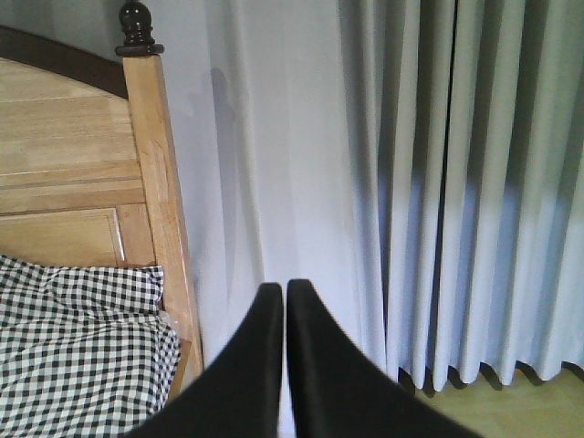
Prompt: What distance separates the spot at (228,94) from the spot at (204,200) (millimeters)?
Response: 257 millimeters

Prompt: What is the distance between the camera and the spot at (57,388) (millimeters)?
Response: 742 millimeters

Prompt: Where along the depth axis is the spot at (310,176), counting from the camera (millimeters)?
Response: 1065 millimeters

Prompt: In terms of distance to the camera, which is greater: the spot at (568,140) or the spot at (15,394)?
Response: the spot at (568,140)

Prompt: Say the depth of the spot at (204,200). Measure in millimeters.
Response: 1090 millimeters

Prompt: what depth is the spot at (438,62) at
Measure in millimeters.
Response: 1085 millimeters

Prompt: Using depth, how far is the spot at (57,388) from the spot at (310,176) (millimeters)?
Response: 648 millimeters

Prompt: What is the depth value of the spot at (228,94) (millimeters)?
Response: 1019 millimeters

